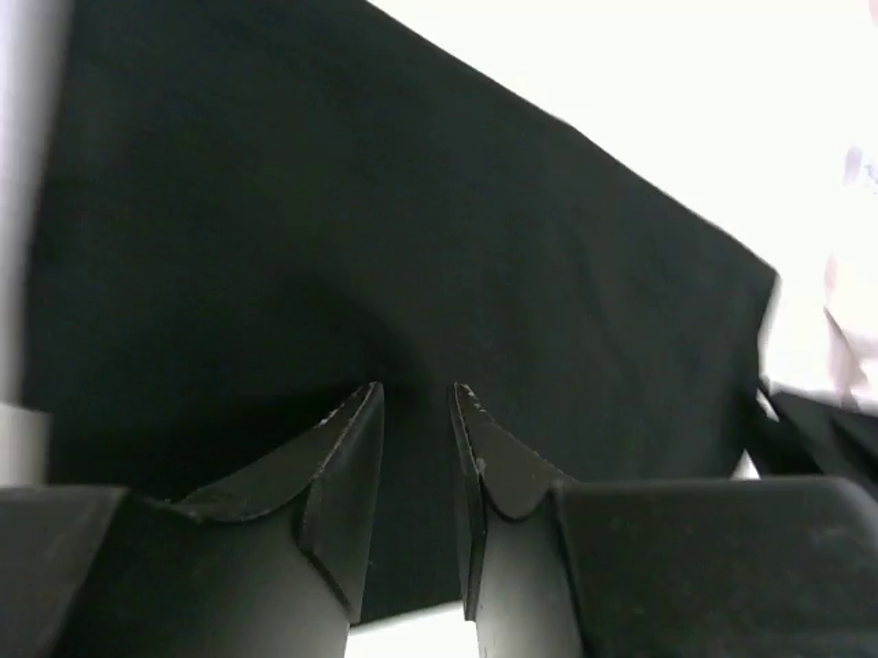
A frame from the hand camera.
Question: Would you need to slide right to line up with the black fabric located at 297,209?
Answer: no

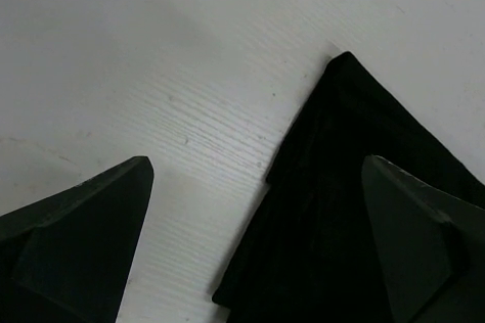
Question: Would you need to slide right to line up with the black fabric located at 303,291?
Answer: yes

